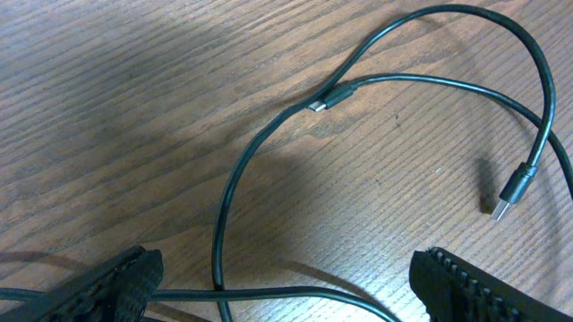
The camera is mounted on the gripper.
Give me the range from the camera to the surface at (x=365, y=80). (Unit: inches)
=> 7.3 inches
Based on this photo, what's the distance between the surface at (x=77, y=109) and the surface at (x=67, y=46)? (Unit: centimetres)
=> 4.3 centimetres
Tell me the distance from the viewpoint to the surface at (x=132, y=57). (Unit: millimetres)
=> 178 millimetres
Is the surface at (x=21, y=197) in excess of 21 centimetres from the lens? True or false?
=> False
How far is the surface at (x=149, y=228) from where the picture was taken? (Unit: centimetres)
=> 15.5 centimetres
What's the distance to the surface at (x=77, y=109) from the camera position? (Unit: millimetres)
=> 167 millimetres
